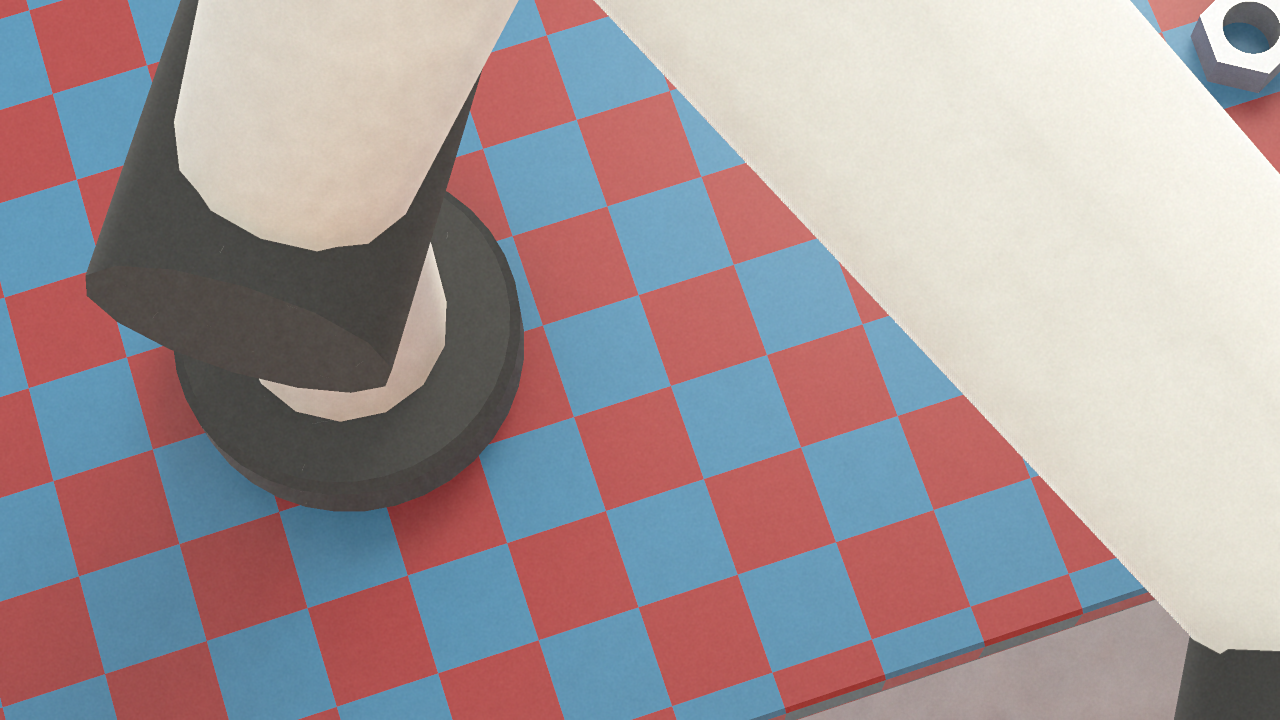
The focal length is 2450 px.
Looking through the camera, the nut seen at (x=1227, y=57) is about 1.036 m away.
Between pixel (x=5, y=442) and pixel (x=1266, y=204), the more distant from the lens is pixel (x=5, y=442).
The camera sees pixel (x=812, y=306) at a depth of 1.025 m.
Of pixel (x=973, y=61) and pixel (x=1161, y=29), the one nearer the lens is pixel (x=973, y=61).
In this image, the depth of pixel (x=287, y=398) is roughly 0.964 m.
